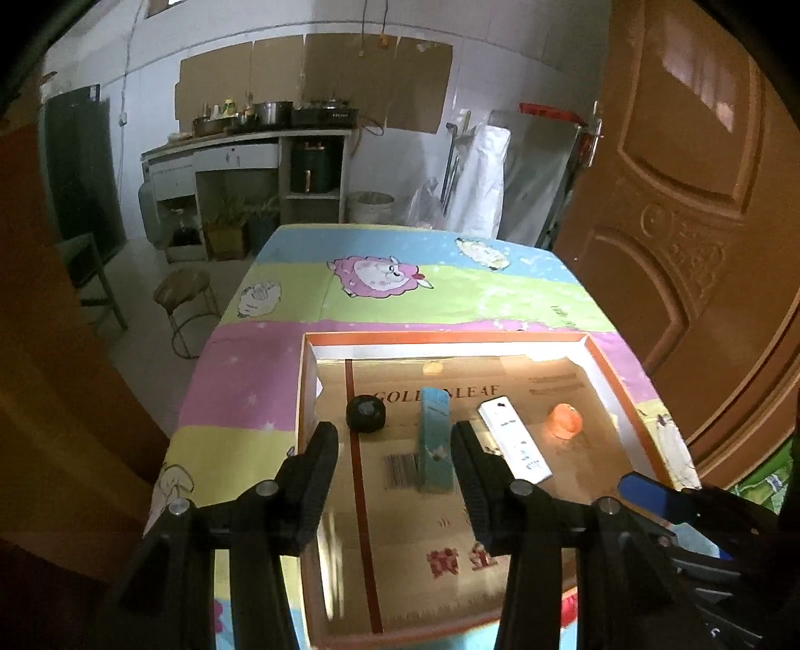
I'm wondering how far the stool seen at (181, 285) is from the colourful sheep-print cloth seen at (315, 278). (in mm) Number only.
931

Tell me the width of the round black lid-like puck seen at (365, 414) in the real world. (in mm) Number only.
29

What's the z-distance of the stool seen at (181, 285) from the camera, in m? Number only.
0.944

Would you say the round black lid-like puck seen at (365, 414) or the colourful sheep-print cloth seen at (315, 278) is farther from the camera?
colourful sheep-print cloth

